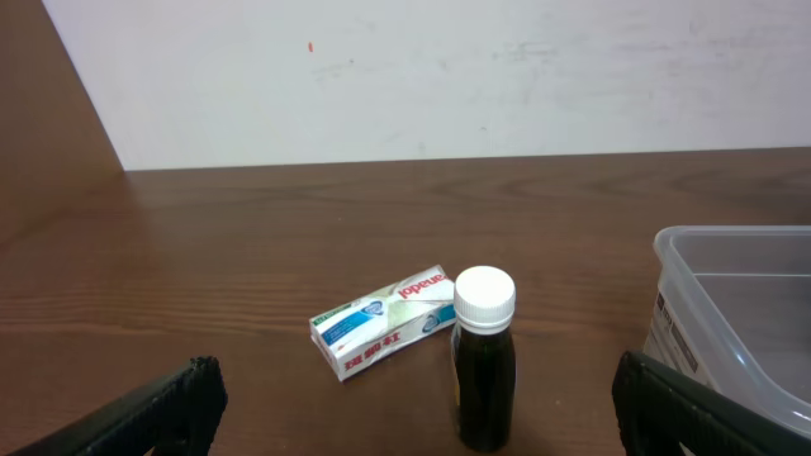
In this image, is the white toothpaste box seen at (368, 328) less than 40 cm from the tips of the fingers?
Yes
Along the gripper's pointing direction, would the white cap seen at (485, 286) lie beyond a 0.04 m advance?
Yes
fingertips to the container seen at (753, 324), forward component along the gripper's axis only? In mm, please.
155 mm more.
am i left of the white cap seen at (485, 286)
Yes
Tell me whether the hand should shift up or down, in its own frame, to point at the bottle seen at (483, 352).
For pointing at the bottle seen at (483, 352), the required vertical shift in the gripper's own frame is down.
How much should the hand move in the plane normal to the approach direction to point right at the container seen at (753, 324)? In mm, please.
The alignment correction needed for the container seen at (753, 324) in the gripper's own frame is 240 mm right and 113 mm down.
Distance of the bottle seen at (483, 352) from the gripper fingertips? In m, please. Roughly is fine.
Distance is 0.12 m.
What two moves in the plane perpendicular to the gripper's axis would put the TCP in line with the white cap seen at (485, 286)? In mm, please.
It's 38 mm right and 40 mm down in the gripper's frame.
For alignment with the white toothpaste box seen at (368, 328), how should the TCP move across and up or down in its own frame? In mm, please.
Move 28 mm left and 119 mm down.
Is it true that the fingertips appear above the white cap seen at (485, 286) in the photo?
No.
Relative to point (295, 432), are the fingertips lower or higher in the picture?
In the picture, the fingertips appear higher than point (295, 432).
